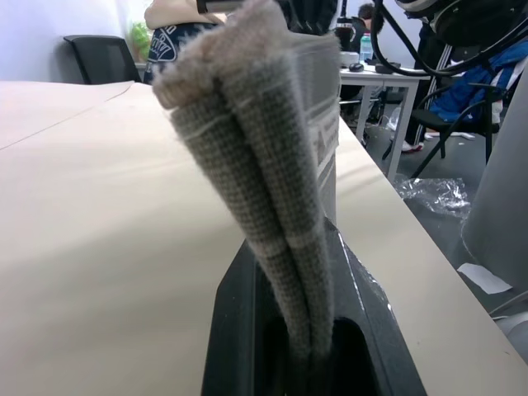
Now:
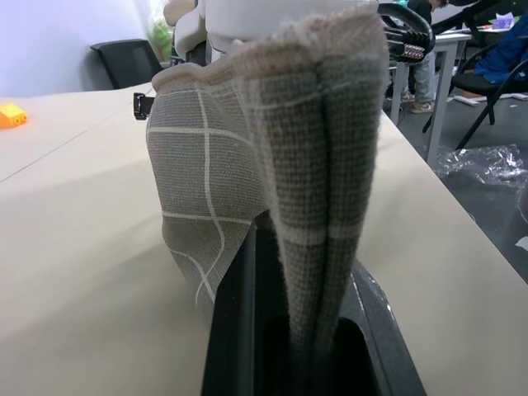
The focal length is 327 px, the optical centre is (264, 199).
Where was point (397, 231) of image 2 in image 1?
[365, 244]
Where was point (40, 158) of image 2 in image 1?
[9, 147]
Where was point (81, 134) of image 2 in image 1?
[54, 127]
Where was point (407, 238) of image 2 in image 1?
[374, 251]
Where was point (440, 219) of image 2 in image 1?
[402, 236]
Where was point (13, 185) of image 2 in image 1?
out of view
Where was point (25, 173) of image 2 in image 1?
out of view
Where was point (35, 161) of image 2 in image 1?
[3, 149]
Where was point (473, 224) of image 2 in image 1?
[429, 243]
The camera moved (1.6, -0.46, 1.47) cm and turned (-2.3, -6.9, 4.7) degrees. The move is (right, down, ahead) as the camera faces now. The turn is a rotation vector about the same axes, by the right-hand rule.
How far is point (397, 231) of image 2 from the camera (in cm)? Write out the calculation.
In image 1: (365, 244)
Lens distortion: small
With the camera's turn undone = (365, 244) rotated by (2.3, 6.9, -4.7) degrees = (412, 222)
Parallax in x = 412 - 397 = 15 px
Pixels from centre = 412 - 264 = 148 px
Depth = (focal length * move right - pixels from centre * move ahead) / parallax = (327 * 1.6 - 148 * 1.47) / 15 = (523.2 - 217.56) / 15 = 305.64 / 15 = 20.4 cm
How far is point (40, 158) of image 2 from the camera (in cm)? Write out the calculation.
In image 1: (9, 147)
Lens distortion: small
With the camera's turn undone = (9, 147) rotated by (2.3, 6.9, -4.7) degrees = (62, 156)
Parallax in x = 62 - 40 = 22 px
Pixels from centre = 62 - 264 = -202 px
Depth = (focal length * move right - pixels from centre * move ahead) / parallax = (327 * 1.6 - (-202) * 1.47) / 22 = (523.2 - (-296.94)) / 22 = 820.14 / 22 = 37.3 cm
